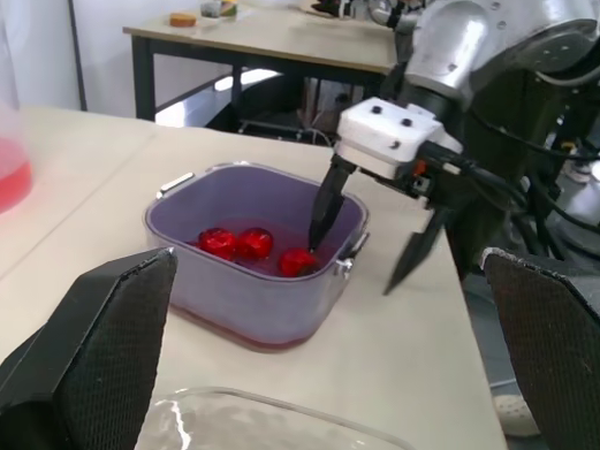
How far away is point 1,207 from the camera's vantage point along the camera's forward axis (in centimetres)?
44.2

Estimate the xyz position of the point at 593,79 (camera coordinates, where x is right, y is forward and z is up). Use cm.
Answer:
(22.9, 35.5, 11.3)

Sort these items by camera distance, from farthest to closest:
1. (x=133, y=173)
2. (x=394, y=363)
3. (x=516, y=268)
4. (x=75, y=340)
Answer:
(x=133, y=173), (x=394, y=363), (x=516, y=268), (x=75, y=340)

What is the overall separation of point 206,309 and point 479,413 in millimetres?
202

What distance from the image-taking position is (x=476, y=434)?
0.966 feet

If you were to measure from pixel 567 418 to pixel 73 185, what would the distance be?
20.65 inches

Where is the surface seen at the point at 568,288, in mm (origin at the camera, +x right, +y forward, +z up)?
(42, 71, -10)

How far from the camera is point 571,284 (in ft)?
0.235

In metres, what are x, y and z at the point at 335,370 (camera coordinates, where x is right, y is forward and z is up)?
(0.025, 0.322, -0.103)

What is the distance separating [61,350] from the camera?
5.9cm

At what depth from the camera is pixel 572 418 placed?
0.238ft

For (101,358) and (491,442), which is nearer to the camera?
(101,358)

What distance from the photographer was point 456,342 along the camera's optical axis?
36.5 cm

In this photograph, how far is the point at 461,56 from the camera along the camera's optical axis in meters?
0.297

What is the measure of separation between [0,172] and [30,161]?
0.108m

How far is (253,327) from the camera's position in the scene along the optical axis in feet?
1.026

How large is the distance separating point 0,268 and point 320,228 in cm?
27.1

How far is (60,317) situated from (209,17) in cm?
155.0

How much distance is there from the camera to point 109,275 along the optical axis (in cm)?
7.5

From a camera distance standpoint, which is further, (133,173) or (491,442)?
(133,173)

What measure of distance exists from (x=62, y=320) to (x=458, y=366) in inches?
13.05

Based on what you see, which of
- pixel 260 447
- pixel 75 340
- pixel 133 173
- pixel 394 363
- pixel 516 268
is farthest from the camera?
pixel 133 173

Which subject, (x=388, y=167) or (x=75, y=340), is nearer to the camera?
(x=75, y=340)
